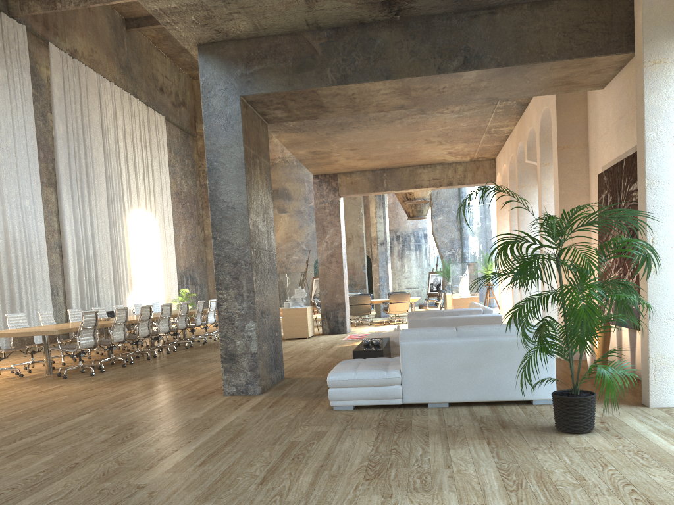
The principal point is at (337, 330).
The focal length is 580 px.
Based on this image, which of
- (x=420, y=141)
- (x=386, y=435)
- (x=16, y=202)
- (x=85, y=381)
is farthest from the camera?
(x=16, y=202)

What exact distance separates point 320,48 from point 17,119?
12510 millimetres

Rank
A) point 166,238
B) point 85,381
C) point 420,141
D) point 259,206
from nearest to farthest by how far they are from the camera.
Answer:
point 259,206 < point 85,381 < point 420,141 < point 166,238

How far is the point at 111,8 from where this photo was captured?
811 inches

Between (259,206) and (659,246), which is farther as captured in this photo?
(259,206)

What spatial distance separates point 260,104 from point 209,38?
830mm

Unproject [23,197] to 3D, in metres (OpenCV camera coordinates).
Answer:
(-8.30, -3.52, 15.31)

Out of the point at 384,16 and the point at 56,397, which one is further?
the point at 56,397

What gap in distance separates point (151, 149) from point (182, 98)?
5.26m

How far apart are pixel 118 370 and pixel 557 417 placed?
24.2ft

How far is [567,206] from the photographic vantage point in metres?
7.50

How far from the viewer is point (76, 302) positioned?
17.4m

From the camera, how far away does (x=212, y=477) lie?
11.9ft

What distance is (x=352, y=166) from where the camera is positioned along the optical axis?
13.1m

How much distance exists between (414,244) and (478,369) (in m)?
22.3

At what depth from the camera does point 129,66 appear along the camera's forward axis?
21759 millimetres

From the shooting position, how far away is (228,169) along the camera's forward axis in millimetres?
6325

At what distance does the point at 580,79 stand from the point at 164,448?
18.9ft

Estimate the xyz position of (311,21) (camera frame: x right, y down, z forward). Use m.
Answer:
(-0.26, -3.14, 5.87)

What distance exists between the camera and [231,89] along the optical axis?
246 inches

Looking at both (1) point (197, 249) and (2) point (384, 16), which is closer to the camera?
(2) point (384, 16)

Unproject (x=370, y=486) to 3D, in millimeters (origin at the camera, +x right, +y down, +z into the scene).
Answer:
(194, 893, 3315)

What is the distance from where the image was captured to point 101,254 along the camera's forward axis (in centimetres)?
1883
